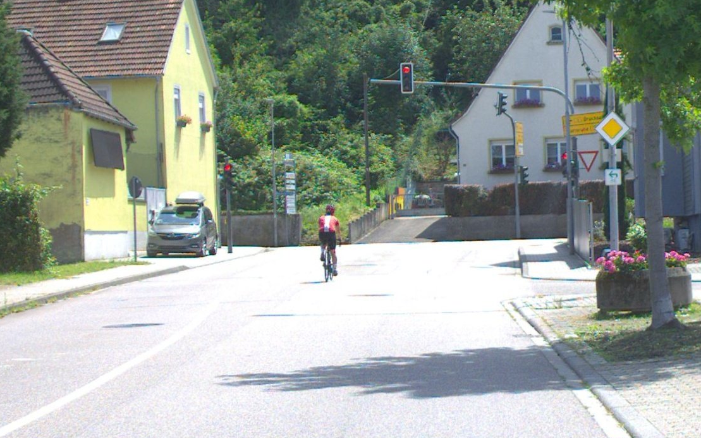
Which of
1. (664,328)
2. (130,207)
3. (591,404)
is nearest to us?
(591,404)

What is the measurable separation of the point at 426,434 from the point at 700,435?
5.98 ft

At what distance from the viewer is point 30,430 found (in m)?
15.2

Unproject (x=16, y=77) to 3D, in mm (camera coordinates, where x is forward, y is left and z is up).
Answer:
(42233, 6453, 2716)

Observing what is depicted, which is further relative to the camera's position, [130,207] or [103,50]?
[103,50]

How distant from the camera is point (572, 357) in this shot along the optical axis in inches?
836

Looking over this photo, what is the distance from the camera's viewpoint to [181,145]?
246 ft

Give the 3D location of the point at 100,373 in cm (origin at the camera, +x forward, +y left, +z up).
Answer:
(2062, 236, -146)

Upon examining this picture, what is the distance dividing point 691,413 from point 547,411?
1242 millimetres

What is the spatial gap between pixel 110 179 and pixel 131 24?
1390 cm

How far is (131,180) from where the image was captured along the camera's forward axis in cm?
6715

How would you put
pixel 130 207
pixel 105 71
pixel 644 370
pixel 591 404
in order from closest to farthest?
pixel 591 404 < pixel 644 370 < pixel 130 207 < pixel 105 71

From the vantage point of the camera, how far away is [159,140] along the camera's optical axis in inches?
2962

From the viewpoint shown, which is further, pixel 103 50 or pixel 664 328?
pixel 103 50

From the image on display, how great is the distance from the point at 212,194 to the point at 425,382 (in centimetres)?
5197

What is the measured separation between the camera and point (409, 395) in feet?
57.3

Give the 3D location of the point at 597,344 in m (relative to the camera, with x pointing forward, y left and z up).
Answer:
(22.40, -2.57, -1.30)

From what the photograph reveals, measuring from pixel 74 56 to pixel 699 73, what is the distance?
157 feet

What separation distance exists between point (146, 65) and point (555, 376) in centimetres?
5714

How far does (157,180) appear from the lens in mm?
62218

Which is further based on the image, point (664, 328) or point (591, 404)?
point (664, 328)

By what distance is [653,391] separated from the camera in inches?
677

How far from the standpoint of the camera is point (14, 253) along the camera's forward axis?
162 ft
